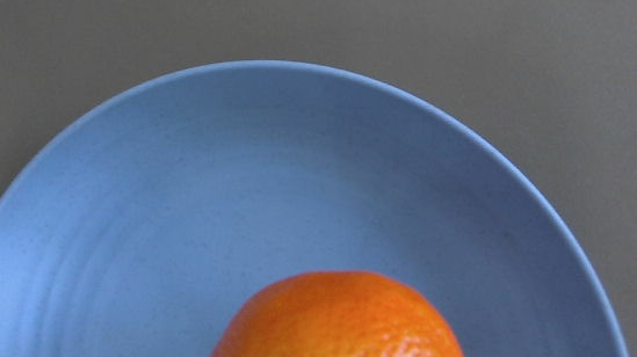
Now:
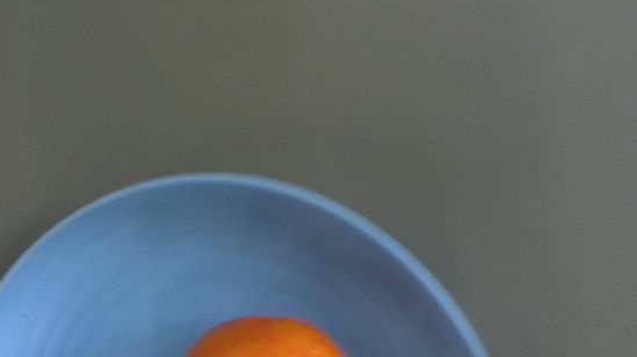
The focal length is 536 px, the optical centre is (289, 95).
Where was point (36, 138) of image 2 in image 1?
[56, 48]
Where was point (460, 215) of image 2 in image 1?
[534, 125]
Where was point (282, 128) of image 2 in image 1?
[334, 33]
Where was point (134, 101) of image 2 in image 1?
[166, 6]
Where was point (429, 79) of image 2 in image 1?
out of view
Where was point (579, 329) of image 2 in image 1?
out of view
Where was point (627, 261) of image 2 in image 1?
out of view
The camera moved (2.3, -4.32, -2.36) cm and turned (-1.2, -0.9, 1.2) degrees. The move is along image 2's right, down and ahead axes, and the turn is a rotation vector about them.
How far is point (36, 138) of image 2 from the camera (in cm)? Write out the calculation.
Same point in image 1: (56, 48)
Lens distortion: small
With the camera's turn undone = (56, 48) rotated by (1.2, 0.9, -1.2) degrees = (64, 42)
Shift in y = 42 - 138 = -96 px
Pixels from centre = 42 - 95 = -53 px
Depth = (focal length × move down - pixels from centre × move ahead) / shift = (536 × (-4.32) - (-53) × (-2.36)) / (-96) = (-2315.52 - 125.08) / (-96) = -2440.6 / (-96) = 25.4 cm
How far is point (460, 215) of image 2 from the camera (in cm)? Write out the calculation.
Same point in image 1: (534, 125)
Lens distortion: small
With the camera's turn undone = (534, 125) rotated by (1.2, 0.9, -1.2) degrees = (544, 109)
Shift in y = 109 - 215 = -106 px
Pixels from centre = 109 - 95 = 14 px
Depth = (focal length × move down - pixels from centre × move ahead) / shift = (536 × (-4.32) - 14 × (-2.36)) / (-106) = (-2315.52 - (-33.04)) / (-106) = -2282.48 / (-106) = 21.5 cm
